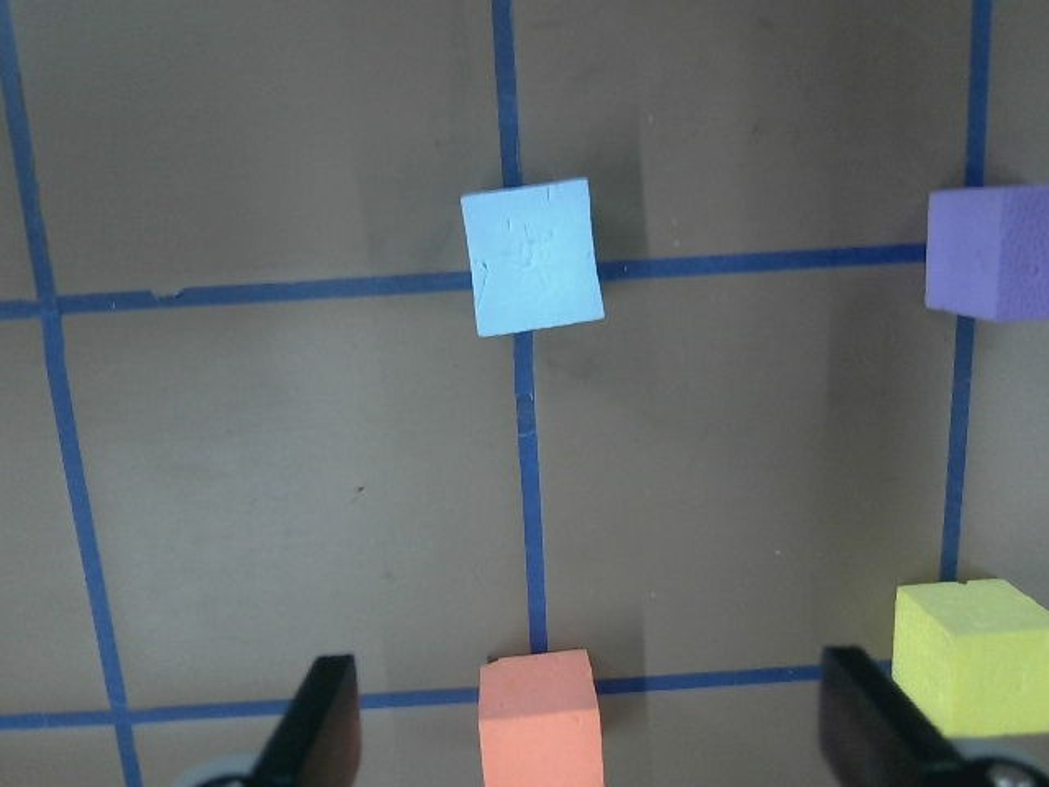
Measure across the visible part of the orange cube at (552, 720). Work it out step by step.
True size ≈ 6.1 cm
Opposite edges: (479, 725), (598, 717)
Apparent size = √((598 - 479)² + (725 - 717)²) = 119 px
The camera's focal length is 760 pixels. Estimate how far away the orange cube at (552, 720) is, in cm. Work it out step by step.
Depth = focal length · true size / apparent size = 760 · 6.1 / 119 = 39.0 cm
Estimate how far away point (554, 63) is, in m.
0.375
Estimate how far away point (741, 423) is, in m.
0.417
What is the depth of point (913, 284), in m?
0.403
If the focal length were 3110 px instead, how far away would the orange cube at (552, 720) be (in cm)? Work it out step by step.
Depth = focal length · true size / apparent size = 3110 · 6.1 / 119 = 159.4 cm
